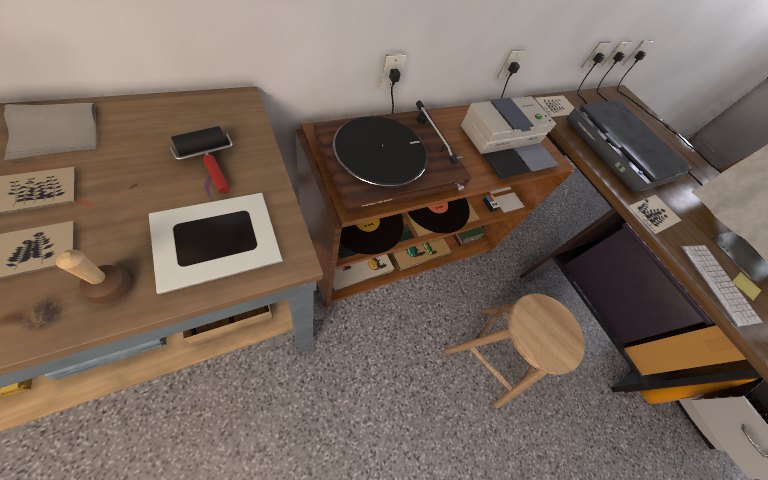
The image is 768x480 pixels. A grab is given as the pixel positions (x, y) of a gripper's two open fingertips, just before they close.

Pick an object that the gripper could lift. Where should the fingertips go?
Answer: [[63, 280], [98, 254]]

